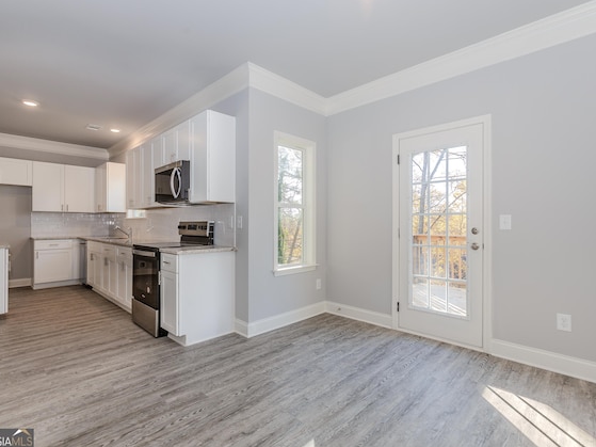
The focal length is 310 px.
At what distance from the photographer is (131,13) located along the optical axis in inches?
94.4

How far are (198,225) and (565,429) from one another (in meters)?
3.57

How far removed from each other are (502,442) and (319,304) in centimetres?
245

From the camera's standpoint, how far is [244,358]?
2.67 m

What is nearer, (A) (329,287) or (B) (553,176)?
(B) (553,176)

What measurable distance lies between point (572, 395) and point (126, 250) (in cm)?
454

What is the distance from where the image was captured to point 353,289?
12.3 feet

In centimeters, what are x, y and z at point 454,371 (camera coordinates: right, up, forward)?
(122, -115, 240)

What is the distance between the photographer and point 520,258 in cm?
255

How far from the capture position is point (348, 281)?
3.80m

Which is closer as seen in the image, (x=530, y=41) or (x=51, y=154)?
(x=530, y=41)

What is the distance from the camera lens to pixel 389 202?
3376mm

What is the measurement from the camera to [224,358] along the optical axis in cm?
269

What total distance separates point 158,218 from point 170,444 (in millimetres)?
3668

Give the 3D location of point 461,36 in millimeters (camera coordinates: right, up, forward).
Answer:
(1388, 1583, 2623)

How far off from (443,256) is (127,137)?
17.9 ft

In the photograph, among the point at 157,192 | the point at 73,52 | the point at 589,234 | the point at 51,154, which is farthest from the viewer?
the point at 51,154

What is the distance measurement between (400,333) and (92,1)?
383 cm

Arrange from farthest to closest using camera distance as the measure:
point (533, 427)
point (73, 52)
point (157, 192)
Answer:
1. point (157, 192)
2. point (73, 52)
3. point (533, 427)

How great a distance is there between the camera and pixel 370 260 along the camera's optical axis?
3.57m

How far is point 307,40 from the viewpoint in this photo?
272 centimetres

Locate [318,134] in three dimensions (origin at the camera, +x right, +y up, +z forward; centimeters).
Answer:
(26, 111, 395)
